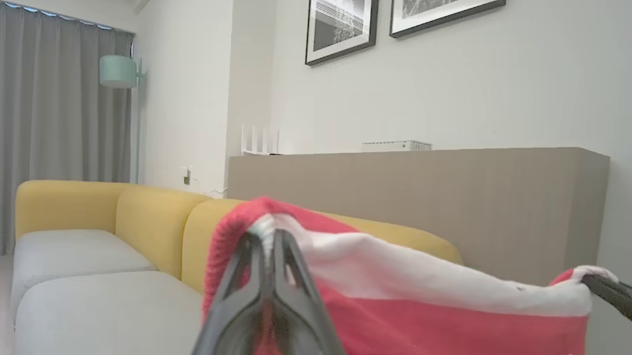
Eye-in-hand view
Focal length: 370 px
Pixel column 318, row 144: less than 2.9 m from camera?
[a] No
[b] Yes
Answer:
b
The beige ledge @ column 424, row 187: less than 2 m from camera?
[a] No
[b] Yes
Answer:
b
Pixel column 607, row 345: less than 0.4 m from camera?
[a] No
[b] Yes
Answer:
a
